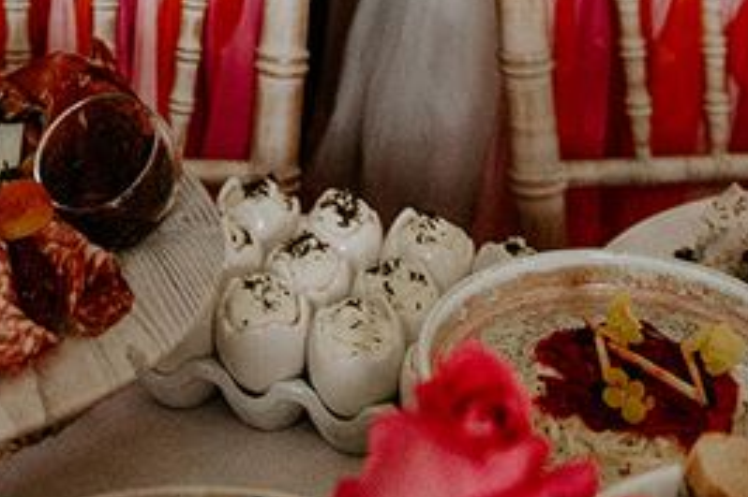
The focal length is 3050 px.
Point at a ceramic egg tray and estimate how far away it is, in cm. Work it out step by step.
Pixel: (265, 402)
Endpoints: (144, 372), (369, 428)
Span in the image = sqrt((369 - 144)**2 + (428 - 372)**2) = 232 px
True span ~ 12.8 cm
Depth = focal length * true span / span in the image = 3050 * 12.8 / 232 = 168.3 cm
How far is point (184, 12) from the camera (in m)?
2.146
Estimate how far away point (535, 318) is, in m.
1.673
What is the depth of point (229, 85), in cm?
220.0
